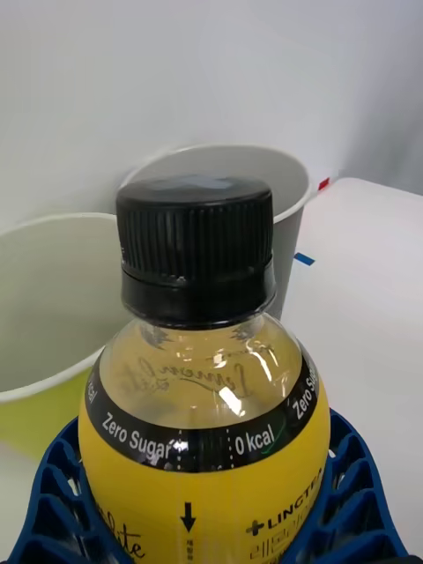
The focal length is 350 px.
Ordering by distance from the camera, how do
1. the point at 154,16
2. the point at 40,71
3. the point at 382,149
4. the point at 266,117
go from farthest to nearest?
the point at 382,149
the point at 266,117
the point at 154,16
the point at 40,71

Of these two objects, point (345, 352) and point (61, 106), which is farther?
point (345, 352)

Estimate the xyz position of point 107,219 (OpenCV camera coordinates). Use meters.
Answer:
(-0.101, -0.062, 0.338)

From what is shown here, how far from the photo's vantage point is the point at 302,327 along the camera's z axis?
20.05 inches

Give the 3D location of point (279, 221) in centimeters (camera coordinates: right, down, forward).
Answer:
(6.3, -5.7, 31.5)

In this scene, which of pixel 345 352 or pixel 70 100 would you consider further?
pixel 345 352

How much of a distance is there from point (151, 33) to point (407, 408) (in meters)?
0.506

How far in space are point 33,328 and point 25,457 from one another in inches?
6.15

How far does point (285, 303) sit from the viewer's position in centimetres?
54.4

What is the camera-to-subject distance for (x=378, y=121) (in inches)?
32.47

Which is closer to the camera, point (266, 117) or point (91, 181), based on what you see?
point (91, 181)

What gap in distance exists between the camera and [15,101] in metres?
0.306

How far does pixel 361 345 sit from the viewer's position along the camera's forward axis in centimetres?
47.5

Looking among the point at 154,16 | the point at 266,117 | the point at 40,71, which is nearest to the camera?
the point at 40,71

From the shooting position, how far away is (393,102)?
2.756 ft

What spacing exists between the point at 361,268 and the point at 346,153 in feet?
1.108

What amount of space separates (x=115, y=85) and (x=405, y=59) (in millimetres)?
759

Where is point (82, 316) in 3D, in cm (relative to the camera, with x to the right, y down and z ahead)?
(-15.0, 3.9, 40.7)

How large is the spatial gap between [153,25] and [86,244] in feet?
0.795

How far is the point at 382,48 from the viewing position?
2.284 feet

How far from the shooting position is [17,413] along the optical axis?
0.209 meters

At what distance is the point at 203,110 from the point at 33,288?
0.304 m

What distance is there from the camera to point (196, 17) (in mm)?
391
